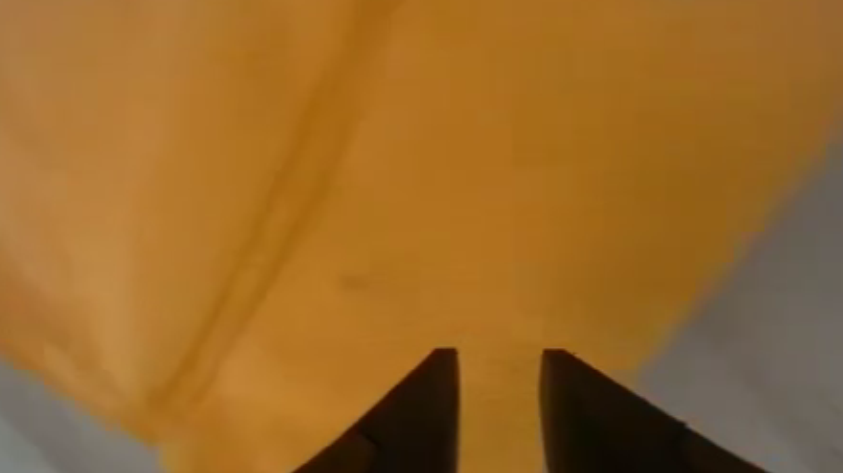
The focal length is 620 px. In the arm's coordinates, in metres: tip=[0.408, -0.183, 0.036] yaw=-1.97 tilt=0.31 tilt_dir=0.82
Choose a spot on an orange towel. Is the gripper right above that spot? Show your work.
Orange towel: pixel (251, 157)
Going straight down, the gripper lands at: (549, 316)
Gap right in the image ≈ -0.072 m
Gap up in the image ≈ 0.037 m
Image right, in the arm's axes = (cos(yaw), sin(yaw)) = (cos(-1.97), sin(-1.97)) = (-0.389, -0.921)
Image up, in the arm's axes = (-sin(yaw), cos(yaw)) = (0.921, -0.389)
Move = gap right × image right + gap up × image up = -0.072 × (-0.389, -0.921) + 0.037 × (0.921, -0.389) = (0.062, 0.052) m
New position = tip + move = (0.408, -0.183) + (0.062, 0.052) = (0.470, -0.131) m
Distance to move = √(0.062² + 0.052²) = 0.081 m
Lined up (within 0.02 m)? 0.081 ≥ 0.02, so no
